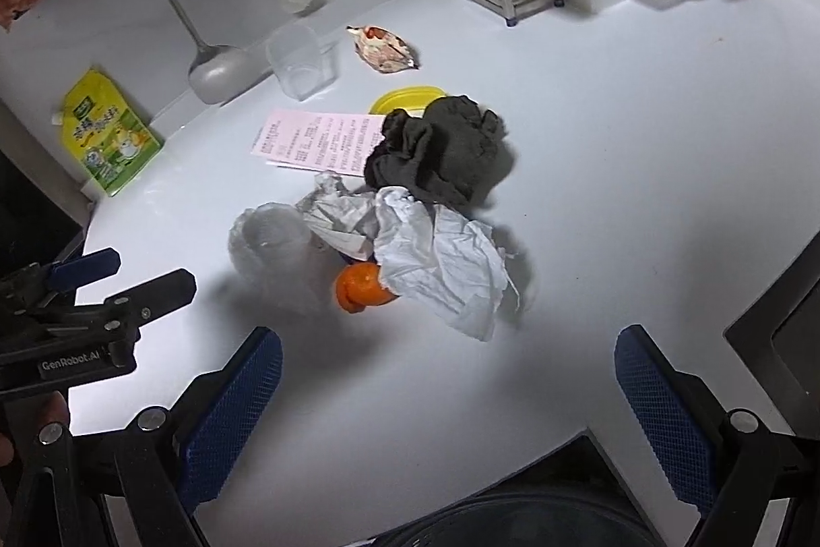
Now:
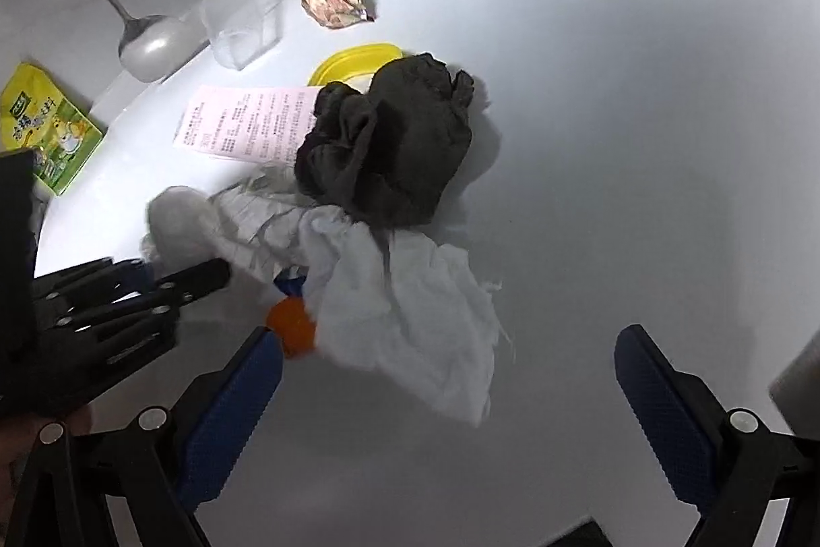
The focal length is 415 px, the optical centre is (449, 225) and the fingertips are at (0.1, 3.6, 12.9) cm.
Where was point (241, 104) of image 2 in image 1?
[313, 125]
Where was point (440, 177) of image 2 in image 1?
[473, 178]
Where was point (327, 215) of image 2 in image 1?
[396, 193]
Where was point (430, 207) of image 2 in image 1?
[466, 195]
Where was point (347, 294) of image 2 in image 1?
[404, 251]
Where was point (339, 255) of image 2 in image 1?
[402, 223]
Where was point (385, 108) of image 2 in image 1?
[435, 128]
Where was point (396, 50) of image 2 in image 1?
[440, 92]
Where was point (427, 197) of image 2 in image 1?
[464, 190]
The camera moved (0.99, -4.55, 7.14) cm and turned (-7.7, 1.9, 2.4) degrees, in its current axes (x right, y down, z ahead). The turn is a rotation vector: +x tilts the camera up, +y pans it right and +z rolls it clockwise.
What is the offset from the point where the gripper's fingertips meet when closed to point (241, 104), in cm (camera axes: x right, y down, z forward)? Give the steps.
In image 1: (313, 125)
Lens distortion: too large to triangulate
Depth by eye: about 26.5 cm
Right of the camera: about -15.1 cm
Down from the camera: about -8.7 cm
Offset = (right, down, depth) - fingertips = (-15.1, -8.7, 26.5) - (0.1, 3.6, 12.9) = (-15.2, -12.3, 13.6) cm
Would closing now pinch that exact spot? no
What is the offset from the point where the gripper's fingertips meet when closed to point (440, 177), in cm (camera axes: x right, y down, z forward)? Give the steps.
In image 1: (473, 178)
Lens distortion: small
Without the rotation = (473, 178) rotated by (7.7, -1.9, -2.4) degrees = (456, 120)
Disparity in y = 120 - 177 = -57 px
Pixels from centre = 120 - 225 = -105 px
Depth = (focal length * move down - pixels from centre * move ahead) / disparity = (415 * (-4.55) - (-105) * 7.14) / (-57) = (-1888.25 - (-749.7)) / (-57) = -1138.55 / (-57) = 20.0 cm
Right of the camera = (x - centre x) * depth / focal length = (440 - 449) * 20.0 / 415 = -0.4 cm
Down from the camera = (y - centre y) * depth / focal length = (177 - 225) * 20.0 / 415 = -2.3 cm
Offset = (right, down, depth) - fingertips = (-0.4, -2.3, 20.0) - (0.1, 3.6, 12.9) = (-0.5, -5.9, 7.1) cm
Would closing now pinch that exact spot? no
